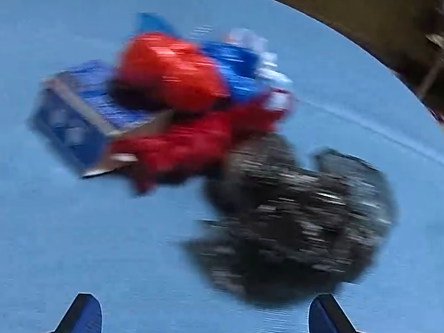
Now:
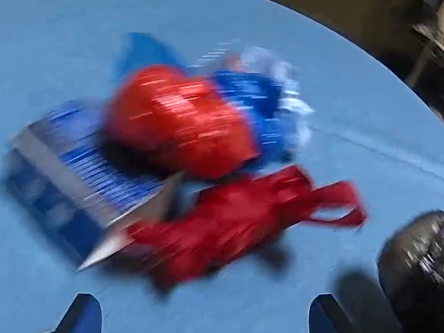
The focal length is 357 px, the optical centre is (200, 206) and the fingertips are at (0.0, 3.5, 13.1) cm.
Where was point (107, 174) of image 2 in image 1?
[113, 107]
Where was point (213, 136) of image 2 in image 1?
[191, 77]
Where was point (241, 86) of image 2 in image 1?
[221, 51]
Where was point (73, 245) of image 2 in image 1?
[82, 159]
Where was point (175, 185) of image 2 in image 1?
[166, 118]
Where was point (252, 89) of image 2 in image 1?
[230, 54]
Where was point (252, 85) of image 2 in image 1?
[231, 51]
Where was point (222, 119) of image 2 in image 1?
[198, 67]
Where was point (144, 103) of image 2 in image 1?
[140, 53]
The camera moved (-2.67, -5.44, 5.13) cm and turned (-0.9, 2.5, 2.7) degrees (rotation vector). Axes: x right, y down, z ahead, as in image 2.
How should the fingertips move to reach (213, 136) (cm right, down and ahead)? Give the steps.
Match in image 1: (191, 77)
Lens distortion: too large to triangulate
Depth by eye: about 17.6 cm
Right of the camera = (x - centre x) * depth / focal length = (213 - 200) * 17.6 / 357 = 0.6 cm
Down from the camera = (y - centre y) * depth / focal length = (136 - 206) * 17.6 / 357 = -3.5 cm
From the fingertips = (right, down, depth) - fingertips = (0.6, -3.5, 17.6) - (0.0, 3.5, 13.1) = (0.6, -7.0, 4.5) cm
Between the fingers? no
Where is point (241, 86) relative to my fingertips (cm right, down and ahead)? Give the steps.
Match in image 1: (221, 51)
Lens distortion: noticeable, but triangulation still works here
Corrected for the turn = (221, 51) rotated by (0.9, -2.5, -2.7) degrees = (198, 44)
Disparity in x = 198 - 241 = -43 px
Pixels from centre = 198 - 200 = -2 px
Depth = (focal length * move right - pixels from centre * move ahead) / disparity = (357 * (-2.67) - (-2) * 5.13) / (-43) = (-953.19 - (-10.26)) / (-43) = -942.93 / (-43) = 21.9 cm
Right of the camera: about 2.6 cm
Down from the camera: about -7.7 cm
From the fingertips = (right, down, depth) - fingertips = (2.6, -7.7, 21.9) - (0.0, 3.5, 13.1) = (2.6, -11.2, 8.8) cm
Between the fingers? no
